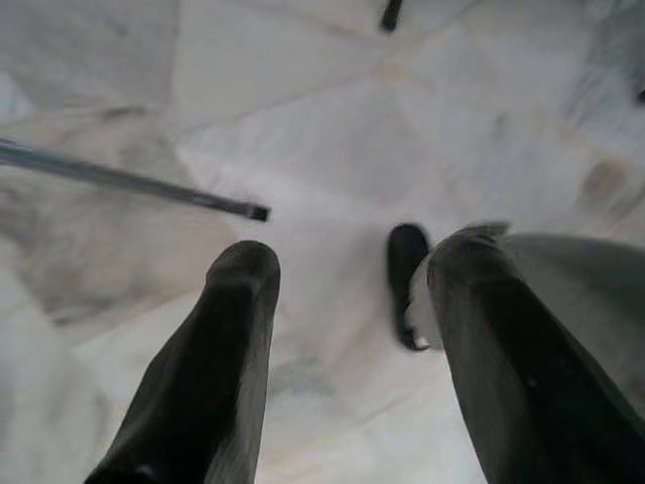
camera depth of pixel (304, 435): 63.7cm
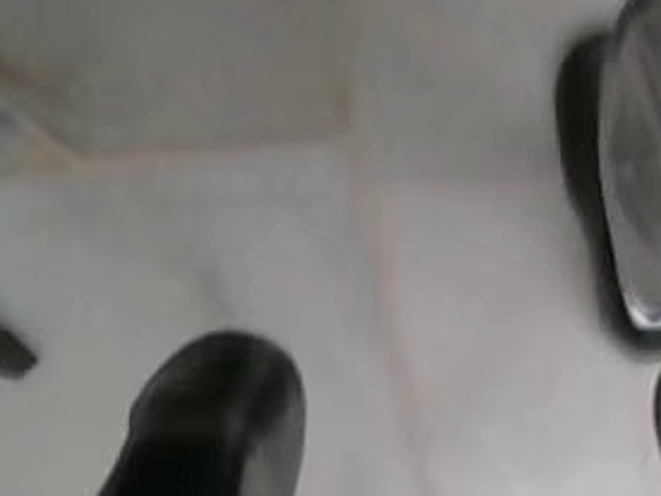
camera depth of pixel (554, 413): 59.6cm
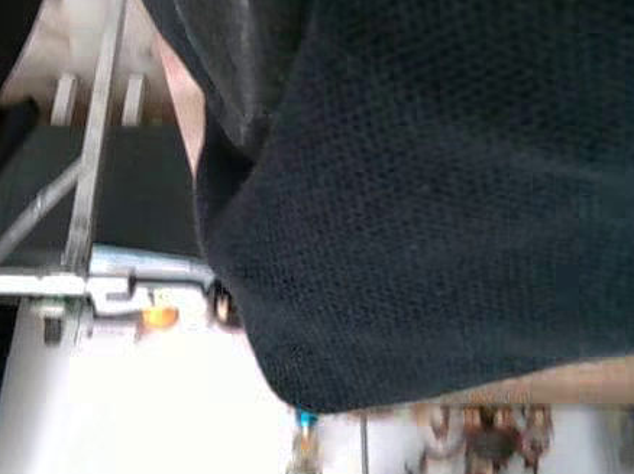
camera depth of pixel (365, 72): 7.2cm
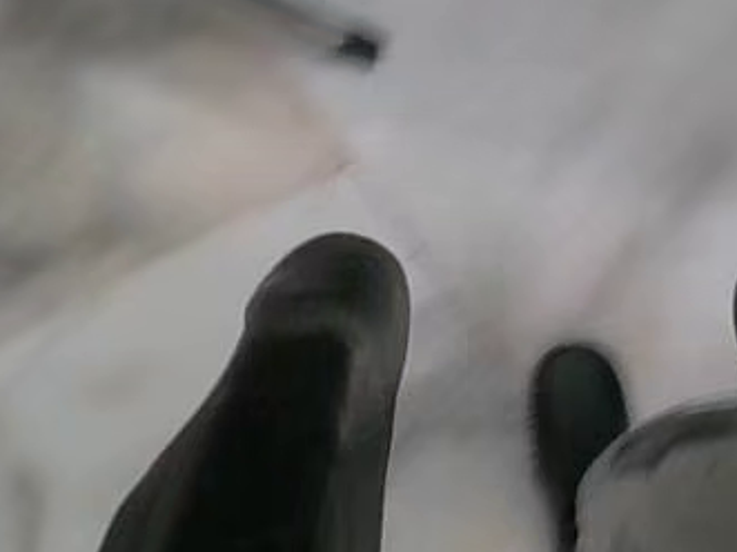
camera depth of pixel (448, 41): 63.7cm
